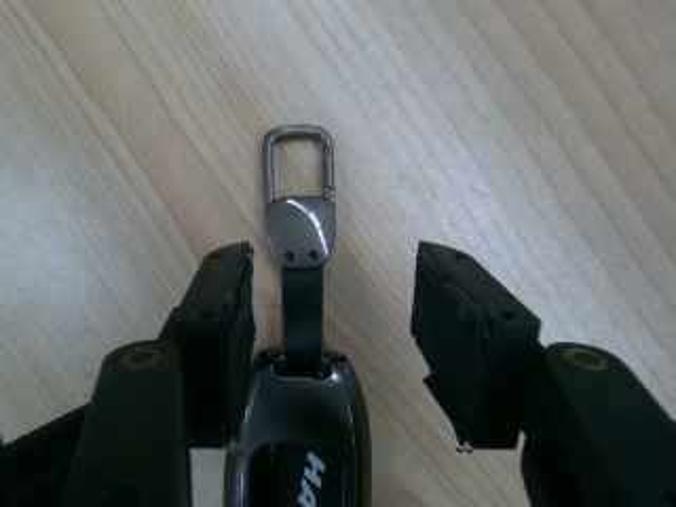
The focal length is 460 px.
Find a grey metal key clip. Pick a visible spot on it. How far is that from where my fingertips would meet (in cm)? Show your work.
Where the fingertips would meet: at (331, 279), depth ≈ 11.2 cm
Grey metal key clip: at (301, 216), depth ≈ 13.3 cm
Ahead = object depth - fingertip depth = 13.3 - 11.2 = 2.1 cm
Right of the fingertips ≈ -0.7 cm
Down from the fingertips ≈ -1.7 cm
Total distance = sqrt(ahead^2 + right^2 + down^2) = sqrt(2.1^2 + (-0.7)^2 + (-1.7)^2) = 2.8 cm
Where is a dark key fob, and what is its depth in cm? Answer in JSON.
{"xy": [301, 448], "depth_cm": 12.9}
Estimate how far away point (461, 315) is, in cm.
8.0
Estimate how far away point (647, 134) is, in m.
0.14
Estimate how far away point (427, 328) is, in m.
0.09
